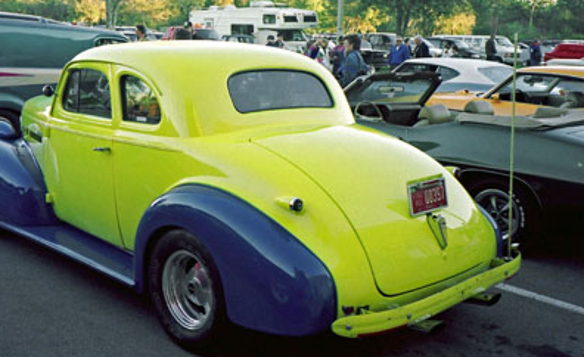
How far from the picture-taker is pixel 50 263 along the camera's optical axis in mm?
5274

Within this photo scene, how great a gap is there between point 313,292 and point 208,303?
73 centimetres

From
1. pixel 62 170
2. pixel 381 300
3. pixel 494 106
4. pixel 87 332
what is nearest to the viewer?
pixel 381 300

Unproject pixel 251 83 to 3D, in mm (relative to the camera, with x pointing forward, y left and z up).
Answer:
(4358, 269, 630)

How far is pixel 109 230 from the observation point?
14.8ft

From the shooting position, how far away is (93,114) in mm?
4684

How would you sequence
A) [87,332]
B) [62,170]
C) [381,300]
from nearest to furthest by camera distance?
[381,300], [87,332], [62,170]

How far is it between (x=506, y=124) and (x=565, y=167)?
65 cm

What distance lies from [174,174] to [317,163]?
2.87 ft

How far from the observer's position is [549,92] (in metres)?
7.97

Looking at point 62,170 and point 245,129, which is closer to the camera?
point 245,129

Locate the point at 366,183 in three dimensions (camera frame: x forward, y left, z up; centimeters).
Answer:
(367, -41, -3)

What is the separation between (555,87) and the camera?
26.3 ft

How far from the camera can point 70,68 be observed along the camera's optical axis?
16.4ft

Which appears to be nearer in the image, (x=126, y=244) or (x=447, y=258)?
(x=447, y=258)

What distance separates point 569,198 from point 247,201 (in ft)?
9.85

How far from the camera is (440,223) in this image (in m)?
3.73

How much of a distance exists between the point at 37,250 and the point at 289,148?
9.44 ft

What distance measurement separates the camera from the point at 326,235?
333 cm

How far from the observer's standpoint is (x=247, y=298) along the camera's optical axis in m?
3.32

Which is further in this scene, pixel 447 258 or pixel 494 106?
pixel 494 106

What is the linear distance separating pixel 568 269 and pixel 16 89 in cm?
825

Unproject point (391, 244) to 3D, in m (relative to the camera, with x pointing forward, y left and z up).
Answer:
(3.46, -0.52, -0.34)
